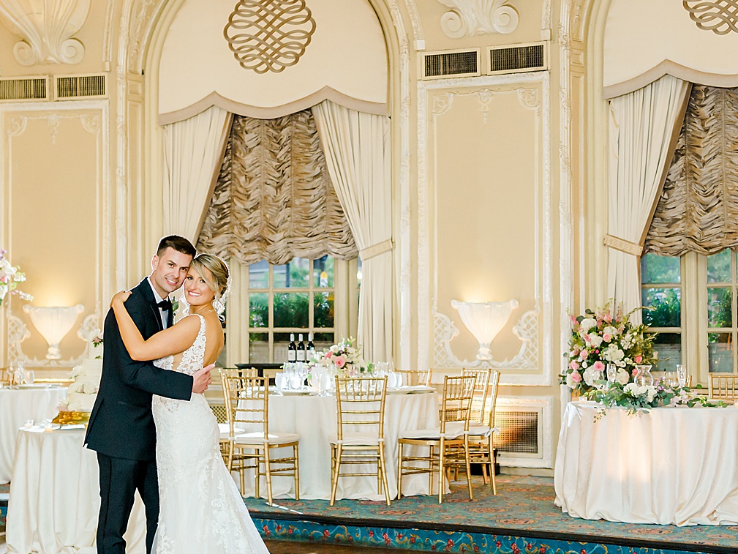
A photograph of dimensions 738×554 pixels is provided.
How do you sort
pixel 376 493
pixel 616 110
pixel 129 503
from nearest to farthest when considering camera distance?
pixel 129 503 → pixel 376 493 → pixel 616 110

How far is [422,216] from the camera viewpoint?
10820 mm

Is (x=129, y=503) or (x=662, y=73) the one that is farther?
(x=662, y=73)

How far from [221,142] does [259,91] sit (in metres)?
0.60

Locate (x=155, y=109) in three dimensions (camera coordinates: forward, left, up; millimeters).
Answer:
(11951, 2039, 1601)

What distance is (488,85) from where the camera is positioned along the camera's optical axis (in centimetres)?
1062

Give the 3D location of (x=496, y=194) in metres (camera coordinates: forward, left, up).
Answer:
(10.58, -1.09, 0.70)

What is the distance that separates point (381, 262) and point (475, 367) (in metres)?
1.36

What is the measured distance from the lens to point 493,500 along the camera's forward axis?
8916mm

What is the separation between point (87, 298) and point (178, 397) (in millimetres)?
6835

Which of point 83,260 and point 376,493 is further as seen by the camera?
point 83,260

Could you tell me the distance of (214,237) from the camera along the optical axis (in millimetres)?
11825

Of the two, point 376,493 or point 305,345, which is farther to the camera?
point 305,345

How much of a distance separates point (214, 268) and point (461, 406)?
455 centimetres

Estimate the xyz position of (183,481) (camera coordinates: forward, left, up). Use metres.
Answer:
(5.11, 0.76, -0.83)

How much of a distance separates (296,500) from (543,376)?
102 inches

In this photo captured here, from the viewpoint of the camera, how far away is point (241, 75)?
11.7 metres

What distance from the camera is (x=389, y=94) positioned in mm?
11203

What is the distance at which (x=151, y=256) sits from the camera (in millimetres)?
11935

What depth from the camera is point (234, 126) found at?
1184cm

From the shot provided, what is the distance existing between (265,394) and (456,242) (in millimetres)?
2697

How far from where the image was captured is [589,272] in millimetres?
10570

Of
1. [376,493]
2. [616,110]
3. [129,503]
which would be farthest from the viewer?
[616,110]
